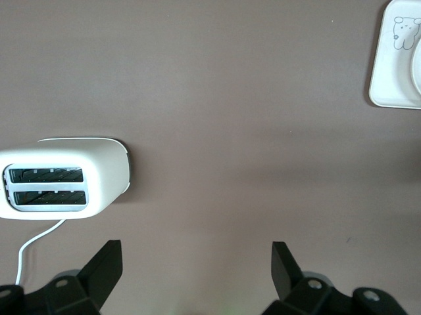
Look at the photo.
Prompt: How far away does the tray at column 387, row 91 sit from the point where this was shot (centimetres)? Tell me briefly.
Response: 55.8 centimetres.

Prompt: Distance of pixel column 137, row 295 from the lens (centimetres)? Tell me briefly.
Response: Depth: 67.0 centimetres.

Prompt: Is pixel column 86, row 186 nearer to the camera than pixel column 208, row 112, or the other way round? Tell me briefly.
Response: It's pixel column 86, row 186.

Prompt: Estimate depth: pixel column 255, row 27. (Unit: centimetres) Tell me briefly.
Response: Roughly 53.5 centimetres from the viewpoint.

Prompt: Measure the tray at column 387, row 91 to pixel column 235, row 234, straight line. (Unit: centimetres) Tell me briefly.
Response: roughly 47.7 centimetres

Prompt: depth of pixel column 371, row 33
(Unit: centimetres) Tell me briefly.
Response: I'd say 53.7 centimetres.

